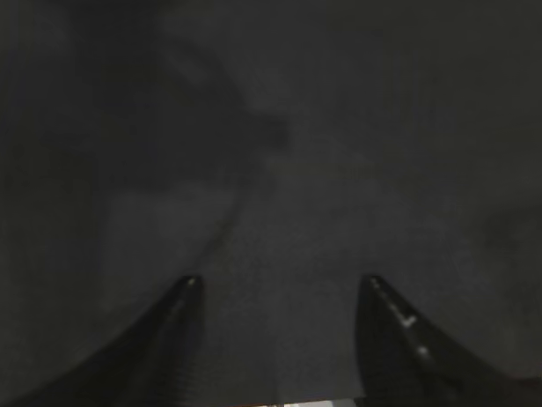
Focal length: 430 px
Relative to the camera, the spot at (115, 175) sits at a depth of 25.2 centimetres.
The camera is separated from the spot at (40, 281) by 25.7 centimetres.
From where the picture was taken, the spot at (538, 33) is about 25.3 centimetres away.
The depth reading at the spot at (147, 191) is 25.4 centimetres.
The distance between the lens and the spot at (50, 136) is 24.8 centimetres.
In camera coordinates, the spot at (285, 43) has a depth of 24.7 centimetres.
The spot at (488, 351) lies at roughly 27.5 centimetres from the camera.
